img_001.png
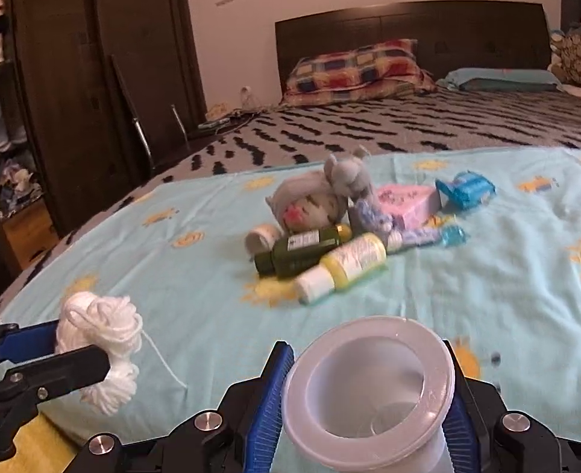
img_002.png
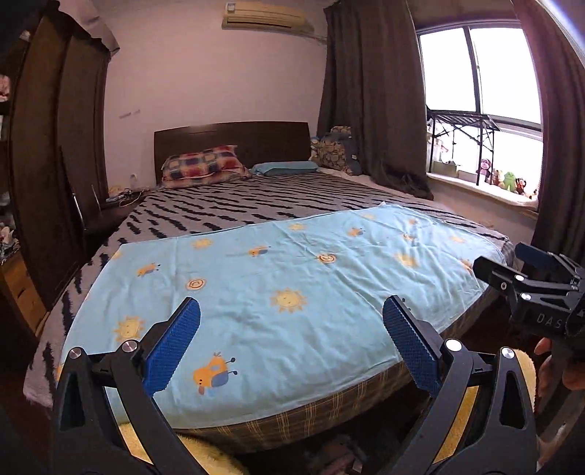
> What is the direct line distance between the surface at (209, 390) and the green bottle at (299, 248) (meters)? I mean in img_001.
0.150 meters
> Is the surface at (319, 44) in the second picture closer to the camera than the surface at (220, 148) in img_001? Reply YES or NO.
NO
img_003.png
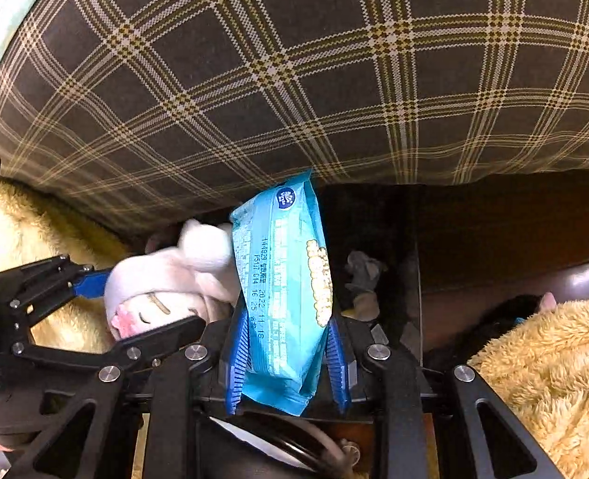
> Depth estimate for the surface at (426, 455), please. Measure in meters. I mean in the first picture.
0.089 meters
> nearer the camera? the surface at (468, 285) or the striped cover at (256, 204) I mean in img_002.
the surface at (468, 285)
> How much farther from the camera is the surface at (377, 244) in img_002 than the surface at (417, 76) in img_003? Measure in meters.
0.457 meters
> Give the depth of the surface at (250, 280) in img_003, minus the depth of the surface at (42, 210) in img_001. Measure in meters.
-1.177 meters
